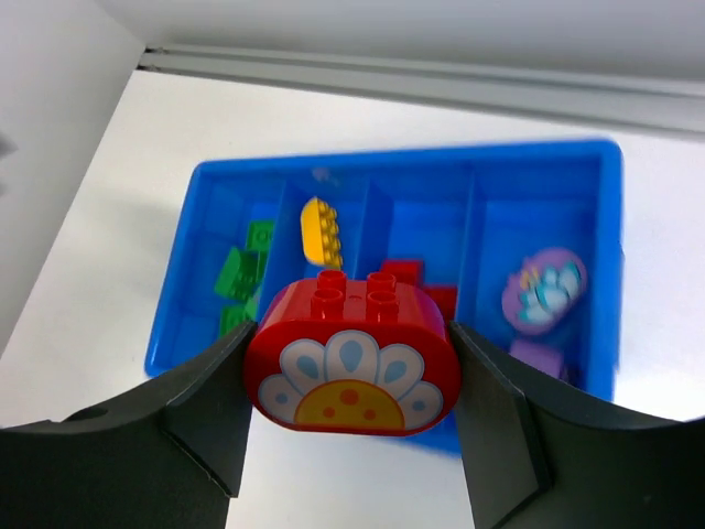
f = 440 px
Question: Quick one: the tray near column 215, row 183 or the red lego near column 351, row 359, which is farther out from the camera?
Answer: The tray.

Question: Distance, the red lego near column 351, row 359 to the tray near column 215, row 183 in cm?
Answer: About 35 cm.

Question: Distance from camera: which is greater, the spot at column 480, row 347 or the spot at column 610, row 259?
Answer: The spot at column 610, row 259.

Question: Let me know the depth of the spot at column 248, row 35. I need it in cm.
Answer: About 55 cm.

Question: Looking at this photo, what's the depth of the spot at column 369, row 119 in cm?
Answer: About 44 cm.

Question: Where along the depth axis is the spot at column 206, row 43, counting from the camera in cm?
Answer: About 62 cm.

